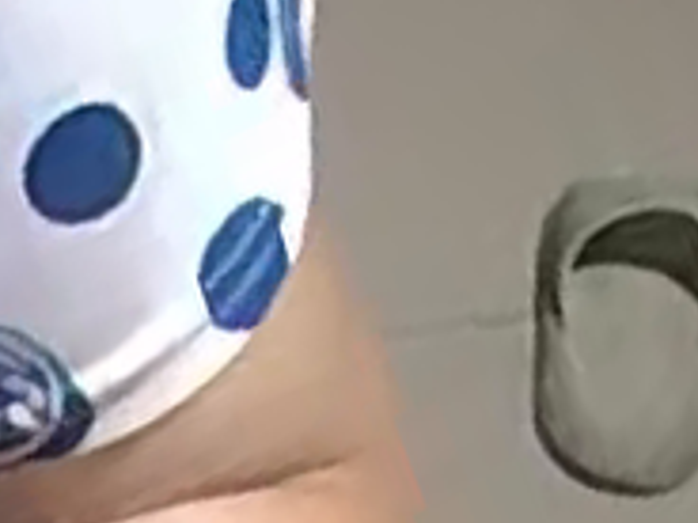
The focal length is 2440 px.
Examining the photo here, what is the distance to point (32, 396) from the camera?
12.07 inches

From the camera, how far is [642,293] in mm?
1511

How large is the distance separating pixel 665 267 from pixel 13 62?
4.159 ft

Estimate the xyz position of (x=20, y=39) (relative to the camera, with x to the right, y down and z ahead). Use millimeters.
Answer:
(-38, -26, 282)

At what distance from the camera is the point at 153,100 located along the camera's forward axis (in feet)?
0.974

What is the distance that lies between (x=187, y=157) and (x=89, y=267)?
0.019m

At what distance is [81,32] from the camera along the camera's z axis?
0.287m

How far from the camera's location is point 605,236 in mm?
1542

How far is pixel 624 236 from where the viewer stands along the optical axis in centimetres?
154.1

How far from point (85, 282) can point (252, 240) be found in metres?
0.026

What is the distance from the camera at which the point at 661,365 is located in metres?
1.466

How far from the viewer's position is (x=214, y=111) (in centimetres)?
30.8

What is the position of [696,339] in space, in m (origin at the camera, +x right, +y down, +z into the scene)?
(0.207, 0.047, 1.472)

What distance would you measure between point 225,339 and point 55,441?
0.085 feet

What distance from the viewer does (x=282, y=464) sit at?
0.336 m

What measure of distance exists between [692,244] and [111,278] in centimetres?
124.6

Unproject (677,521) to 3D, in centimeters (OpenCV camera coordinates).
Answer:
(18.4, 14.6, 137.4)
